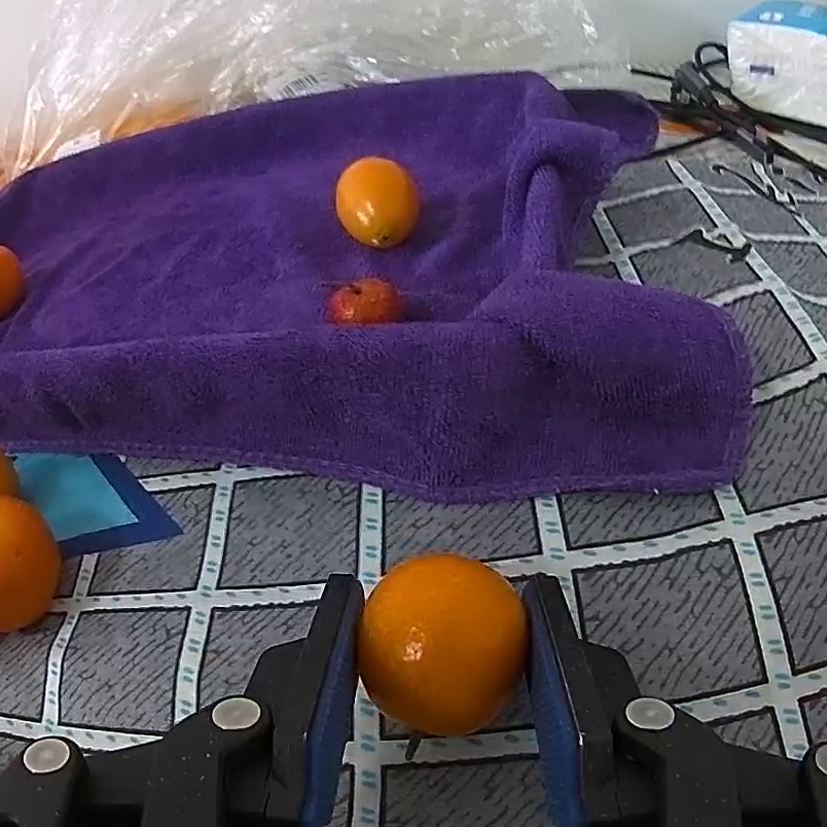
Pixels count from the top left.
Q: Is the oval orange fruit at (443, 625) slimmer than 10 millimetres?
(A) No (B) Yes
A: A
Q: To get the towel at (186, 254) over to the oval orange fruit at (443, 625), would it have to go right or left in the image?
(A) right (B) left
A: A
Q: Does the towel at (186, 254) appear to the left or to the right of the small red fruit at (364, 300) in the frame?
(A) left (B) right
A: A
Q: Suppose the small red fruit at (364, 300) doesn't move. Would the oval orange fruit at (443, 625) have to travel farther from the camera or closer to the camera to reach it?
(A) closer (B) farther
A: B
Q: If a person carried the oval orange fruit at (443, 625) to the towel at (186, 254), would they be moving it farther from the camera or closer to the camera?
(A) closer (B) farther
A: B
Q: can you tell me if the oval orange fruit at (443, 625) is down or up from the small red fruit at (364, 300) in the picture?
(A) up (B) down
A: B
